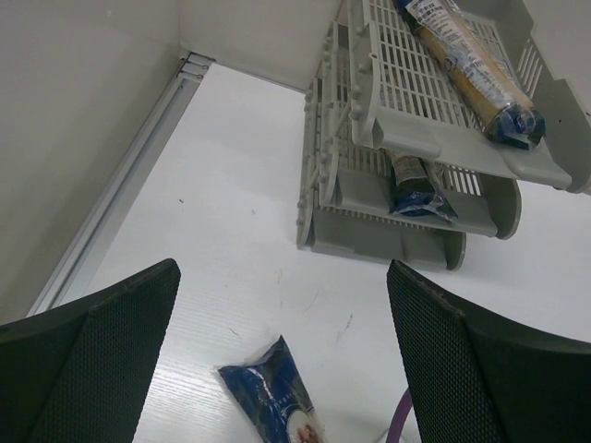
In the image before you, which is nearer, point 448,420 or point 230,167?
point 448,420

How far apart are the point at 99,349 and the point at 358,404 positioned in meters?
0.40

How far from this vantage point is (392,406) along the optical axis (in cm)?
43.0

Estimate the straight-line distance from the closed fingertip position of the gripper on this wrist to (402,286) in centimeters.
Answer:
5.0

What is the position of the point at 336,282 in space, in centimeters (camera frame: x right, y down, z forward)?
(5.6, 7.9, 49.6)

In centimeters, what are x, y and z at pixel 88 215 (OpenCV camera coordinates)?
(-27.8, -1.3, 48.2)

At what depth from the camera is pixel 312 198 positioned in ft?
1.61

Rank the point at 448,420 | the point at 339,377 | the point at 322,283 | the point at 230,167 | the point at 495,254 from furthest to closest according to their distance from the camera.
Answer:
the point at 495,254 → the point at 230,167 → the point at 322,283 → the point at 339,377 → the point at 448,420

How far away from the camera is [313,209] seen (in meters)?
0.54

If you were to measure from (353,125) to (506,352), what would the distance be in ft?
0.99

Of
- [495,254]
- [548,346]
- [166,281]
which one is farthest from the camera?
[495,254]

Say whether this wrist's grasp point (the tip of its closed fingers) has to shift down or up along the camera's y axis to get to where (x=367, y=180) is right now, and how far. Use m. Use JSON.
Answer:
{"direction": "up", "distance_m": 0.071}

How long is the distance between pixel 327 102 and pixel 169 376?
1.234 feet

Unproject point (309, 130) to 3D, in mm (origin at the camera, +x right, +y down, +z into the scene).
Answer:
(24, -158, 607)

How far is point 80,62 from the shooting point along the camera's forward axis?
15.14 inches

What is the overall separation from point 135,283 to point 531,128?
0.39 metres

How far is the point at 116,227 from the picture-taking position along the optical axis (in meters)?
0.47

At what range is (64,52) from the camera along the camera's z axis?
13.87 inches

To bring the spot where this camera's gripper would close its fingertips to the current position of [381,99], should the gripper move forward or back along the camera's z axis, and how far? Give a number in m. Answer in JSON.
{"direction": "forward", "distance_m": 0.233}

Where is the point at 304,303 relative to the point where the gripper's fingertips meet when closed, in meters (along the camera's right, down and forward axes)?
(0.017, 0.085, 0.321)

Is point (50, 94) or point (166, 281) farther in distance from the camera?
point (50, 94)

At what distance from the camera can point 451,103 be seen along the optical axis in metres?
0.41

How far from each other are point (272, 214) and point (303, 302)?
13.5 cm

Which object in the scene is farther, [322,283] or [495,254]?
[495,254]

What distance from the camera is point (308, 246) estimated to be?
514 millimetres

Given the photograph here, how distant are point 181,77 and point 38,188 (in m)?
0.36

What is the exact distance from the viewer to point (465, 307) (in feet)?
0.30
